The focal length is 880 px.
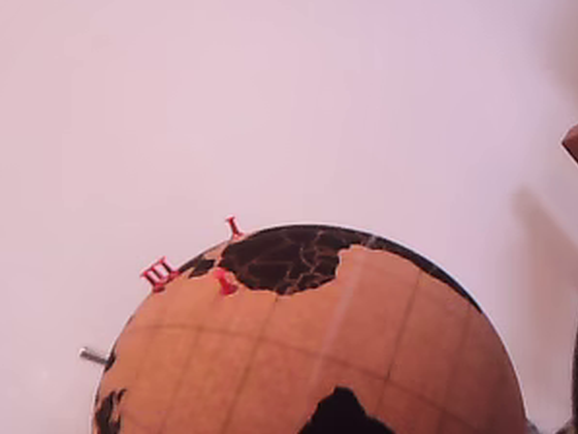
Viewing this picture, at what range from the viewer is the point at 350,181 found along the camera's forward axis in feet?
2.238

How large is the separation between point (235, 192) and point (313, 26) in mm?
167

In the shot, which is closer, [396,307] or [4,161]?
[396,307]

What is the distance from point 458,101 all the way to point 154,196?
0.996ft

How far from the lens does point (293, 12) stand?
70.4cm

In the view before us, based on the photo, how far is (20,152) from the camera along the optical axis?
561 mm

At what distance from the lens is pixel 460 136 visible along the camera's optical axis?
0.755 meters

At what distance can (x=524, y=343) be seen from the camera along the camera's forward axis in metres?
0.720

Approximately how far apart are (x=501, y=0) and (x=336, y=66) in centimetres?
21.5

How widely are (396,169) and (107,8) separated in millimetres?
252

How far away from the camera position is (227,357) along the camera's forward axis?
374mm

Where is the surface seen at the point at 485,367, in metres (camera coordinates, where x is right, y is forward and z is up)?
(0.093, 0.410, -0.071)

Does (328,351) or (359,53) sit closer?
(328,351)

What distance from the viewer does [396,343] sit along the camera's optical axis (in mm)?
384

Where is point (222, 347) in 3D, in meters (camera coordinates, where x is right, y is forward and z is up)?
(-0.029, 0.378, -0.057)

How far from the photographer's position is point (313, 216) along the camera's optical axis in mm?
654

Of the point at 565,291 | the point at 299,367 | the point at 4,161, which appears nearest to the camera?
the point at 299,367

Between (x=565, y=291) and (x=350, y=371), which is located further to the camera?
(x=565, y=291)

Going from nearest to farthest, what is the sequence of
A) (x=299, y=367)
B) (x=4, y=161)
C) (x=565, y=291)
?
1. (x=299, y=367)
2. (x=4, y=161)
3. (x=565, y=291)

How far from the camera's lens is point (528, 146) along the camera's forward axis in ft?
2.603

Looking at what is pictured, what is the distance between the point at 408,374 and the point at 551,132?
496mm

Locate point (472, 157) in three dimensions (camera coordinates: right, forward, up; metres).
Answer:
(0.157, 0.755, 0.050)

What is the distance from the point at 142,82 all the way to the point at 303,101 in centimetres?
13.0
